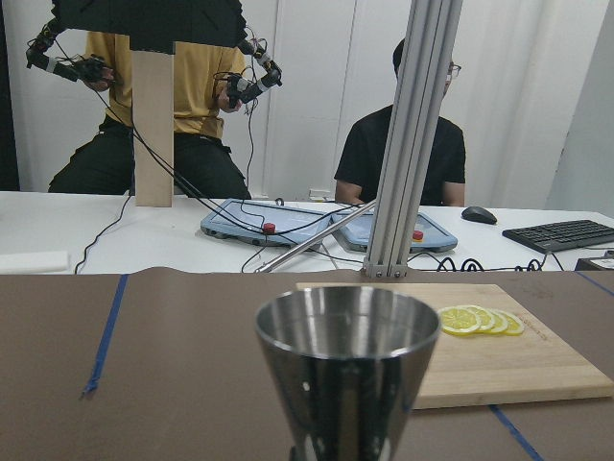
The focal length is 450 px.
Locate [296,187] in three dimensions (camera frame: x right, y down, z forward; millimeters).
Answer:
(-64, -272, 2682)

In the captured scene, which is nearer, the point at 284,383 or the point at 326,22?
the point at 284,383

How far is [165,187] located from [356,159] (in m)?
0.657

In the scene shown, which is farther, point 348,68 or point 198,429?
point 348,68

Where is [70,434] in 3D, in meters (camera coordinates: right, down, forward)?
(-0.201, 0.171, 0.377)

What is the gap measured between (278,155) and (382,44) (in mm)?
843

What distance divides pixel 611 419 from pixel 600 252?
954 millimetres

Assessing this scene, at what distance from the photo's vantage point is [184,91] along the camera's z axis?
154.1cm

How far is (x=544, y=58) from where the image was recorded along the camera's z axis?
2.325 metres

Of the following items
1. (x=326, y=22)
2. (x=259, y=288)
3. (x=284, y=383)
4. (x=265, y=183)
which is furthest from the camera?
(x=265, y=183)

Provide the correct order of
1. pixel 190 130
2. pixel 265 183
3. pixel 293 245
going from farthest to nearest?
pixel 265 183, pixel 190 130, pixel 293 245

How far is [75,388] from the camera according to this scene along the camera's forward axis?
426 mm

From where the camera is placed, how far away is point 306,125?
2.560 m

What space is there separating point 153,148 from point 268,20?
1.471 m

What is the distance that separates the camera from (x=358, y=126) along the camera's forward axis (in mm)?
1548

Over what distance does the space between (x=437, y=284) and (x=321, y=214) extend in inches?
21.89

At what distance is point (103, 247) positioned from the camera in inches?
37.47

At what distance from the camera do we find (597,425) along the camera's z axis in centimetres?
45.7

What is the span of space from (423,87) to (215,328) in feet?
1.386

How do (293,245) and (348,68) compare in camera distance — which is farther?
(348,68)

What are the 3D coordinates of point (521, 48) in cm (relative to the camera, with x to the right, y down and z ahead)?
(116.6, -100.5, 242.5)

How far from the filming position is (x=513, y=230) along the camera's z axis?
130.6 centimetres

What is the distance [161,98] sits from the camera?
44.37 inches
